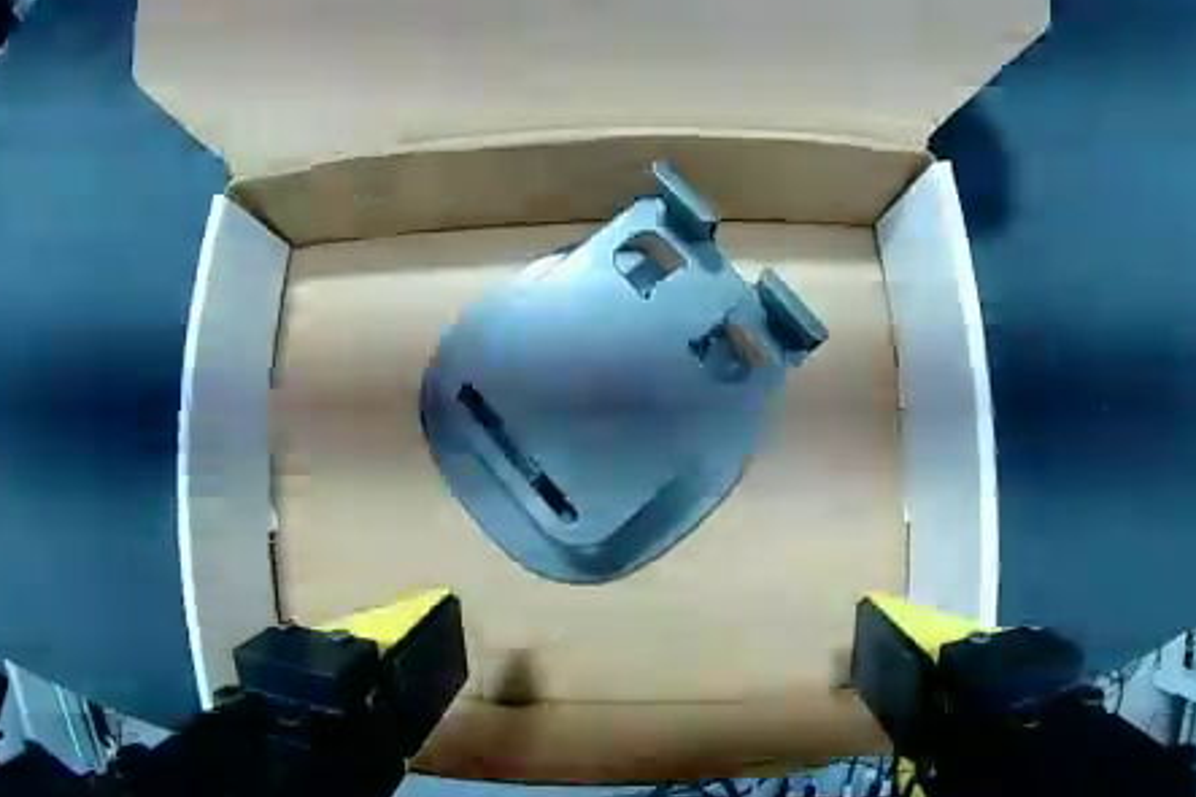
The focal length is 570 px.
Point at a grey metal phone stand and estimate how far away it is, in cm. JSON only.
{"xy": [660, 328], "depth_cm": 13.1}
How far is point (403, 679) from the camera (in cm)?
7.7
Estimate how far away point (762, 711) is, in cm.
13.6
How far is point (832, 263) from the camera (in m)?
0.154
